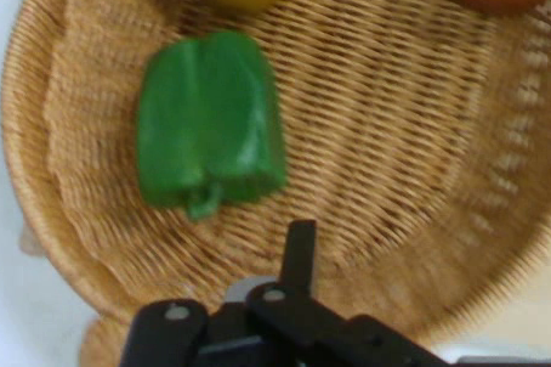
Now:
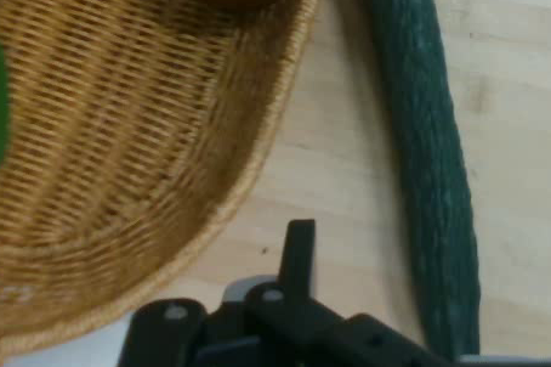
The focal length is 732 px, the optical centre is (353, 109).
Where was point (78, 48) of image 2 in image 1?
[336, 64]
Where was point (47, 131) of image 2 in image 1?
[317, 149]
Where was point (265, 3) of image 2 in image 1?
[534, 6]
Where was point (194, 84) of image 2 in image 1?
[456, 94]
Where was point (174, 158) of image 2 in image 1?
[445, 170]
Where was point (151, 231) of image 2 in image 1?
[438, 247]
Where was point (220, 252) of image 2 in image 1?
hidden
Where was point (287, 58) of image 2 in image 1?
out of view
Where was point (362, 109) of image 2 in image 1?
out of view
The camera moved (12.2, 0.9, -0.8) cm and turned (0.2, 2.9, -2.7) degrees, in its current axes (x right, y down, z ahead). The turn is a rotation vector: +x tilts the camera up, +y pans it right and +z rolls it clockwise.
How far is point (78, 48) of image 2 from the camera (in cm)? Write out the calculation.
Match in image 1: (336, 64)
Lens distortion: small
Without the rotation = (336, 64) rotated by (-0.2, -2.9, 2.7) degrees = (301, 65)
Disparity in x = 301 - 78 = 223 px
Pixels from centre = 301 - 353 = -52 px
Depth = (focal length · move right - pixels from centre · move ahead) / disparity = (732 · 12.2 - (-52) · (-0.8)) / 223 = (8930.4 - 41.6) / 223 = 8888.8 / 223 = 39.9 cm
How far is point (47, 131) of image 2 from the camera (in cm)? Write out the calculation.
Match in image 1: (317, 149)
Lens distortion: small
Without the rotation = (317, 149) rotated by (-0.2, -2.9, 2.7) degrees = (278, 149)
Disparity in x = 278 - 47 = 231 px
Pixels from centre = 278 - 353 = -75 px
Depth = (focal length · move right - pixels from centre · move ahead) / disparity = (732 · 12.2 - (-75) · (-0.8)) / 231 = (8930.4 - 60) / 231 = 8870.4 / 231 = 38.4 cm
